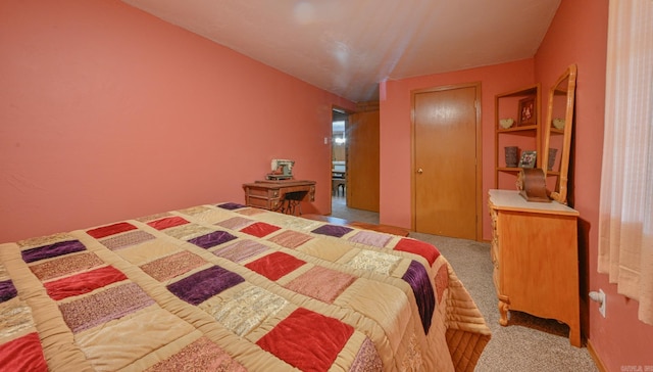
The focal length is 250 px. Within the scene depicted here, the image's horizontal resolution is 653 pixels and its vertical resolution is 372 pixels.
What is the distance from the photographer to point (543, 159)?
2.26 meters

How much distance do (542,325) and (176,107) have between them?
3341mm

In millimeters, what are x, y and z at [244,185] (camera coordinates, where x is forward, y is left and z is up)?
(2938, 978, 6)

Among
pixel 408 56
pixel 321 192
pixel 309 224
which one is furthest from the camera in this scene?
pixel 321 192

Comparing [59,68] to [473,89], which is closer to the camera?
[59,68]

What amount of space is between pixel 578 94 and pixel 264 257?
2179mm

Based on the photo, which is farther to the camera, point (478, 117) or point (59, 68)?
point (478, 117)

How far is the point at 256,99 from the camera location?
3066 mm

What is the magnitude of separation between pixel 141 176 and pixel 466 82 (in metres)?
3.86

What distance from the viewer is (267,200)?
9.04ft

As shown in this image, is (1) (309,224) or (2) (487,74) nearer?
(1) (309,224)

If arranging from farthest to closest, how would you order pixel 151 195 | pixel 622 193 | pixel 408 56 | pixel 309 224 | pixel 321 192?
pixel 321 192, pixel 408 56, pixel 151 195, pixel 309 224, pixel 622 193

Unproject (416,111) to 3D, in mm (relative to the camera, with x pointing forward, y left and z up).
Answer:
(3617, -1324, 1085)

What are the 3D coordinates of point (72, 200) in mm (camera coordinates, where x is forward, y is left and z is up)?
(1771, 1821, -106)

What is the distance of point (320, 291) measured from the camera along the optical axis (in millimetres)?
769

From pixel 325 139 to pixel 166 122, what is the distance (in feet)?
8.37

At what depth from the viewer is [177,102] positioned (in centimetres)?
230

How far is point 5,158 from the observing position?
1.52 meters

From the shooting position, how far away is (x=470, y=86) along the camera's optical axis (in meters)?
3.26

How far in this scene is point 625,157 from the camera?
91 centimetres

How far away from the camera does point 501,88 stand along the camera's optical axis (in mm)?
3109

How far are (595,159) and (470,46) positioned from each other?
1903 millimetres

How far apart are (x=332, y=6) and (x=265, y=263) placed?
208 cm
